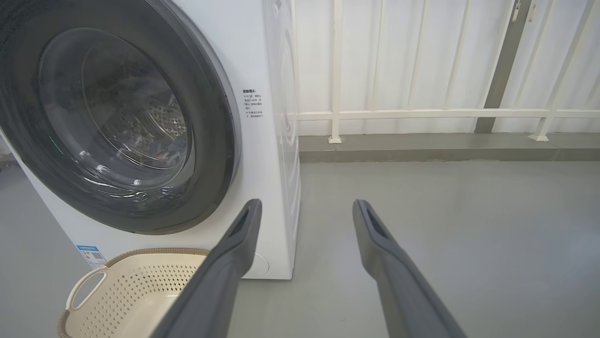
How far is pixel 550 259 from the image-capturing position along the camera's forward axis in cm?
59.1

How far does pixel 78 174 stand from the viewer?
1.444 ft

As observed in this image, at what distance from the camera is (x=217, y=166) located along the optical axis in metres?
0.383

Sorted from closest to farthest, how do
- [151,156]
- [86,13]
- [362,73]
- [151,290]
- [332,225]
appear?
[86,13] → [151,156] → [151,290] → [332,225] → [362,73]

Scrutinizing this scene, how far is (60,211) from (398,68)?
4.254ft

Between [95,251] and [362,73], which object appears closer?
[95,251]

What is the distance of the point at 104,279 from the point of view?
1.590 feet

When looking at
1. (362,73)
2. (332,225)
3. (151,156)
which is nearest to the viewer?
(151,156)

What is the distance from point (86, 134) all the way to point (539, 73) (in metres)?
1.762

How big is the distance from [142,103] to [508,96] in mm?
1539

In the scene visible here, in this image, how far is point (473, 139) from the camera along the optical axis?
1226 mm

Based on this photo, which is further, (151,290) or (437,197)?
(437,197)

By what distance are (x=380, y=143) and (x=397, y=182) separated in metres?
0.272

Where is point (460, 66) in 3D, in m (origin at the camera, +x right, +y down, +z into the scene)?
(0.749, -0.476, 1.063)

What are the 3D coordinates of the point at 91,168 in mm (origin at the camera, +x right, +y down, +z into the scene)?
(-429, 2, 453)

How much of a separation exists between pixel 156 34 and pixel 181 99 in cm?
9.1

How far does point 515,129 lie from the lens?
1241 millimetres

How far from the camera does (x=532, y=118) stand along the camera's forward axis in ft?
3.901

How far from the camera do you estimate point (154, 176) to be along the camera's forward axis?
0.469m

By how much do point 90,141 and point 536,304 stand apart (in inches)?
40.88

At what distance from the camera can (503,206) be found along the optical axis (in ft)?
2.668

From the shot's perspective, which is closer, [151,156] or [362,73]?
[151,156]

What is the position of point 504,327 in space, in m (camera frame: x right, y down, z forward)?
(0.423, 0.334, 0.455)
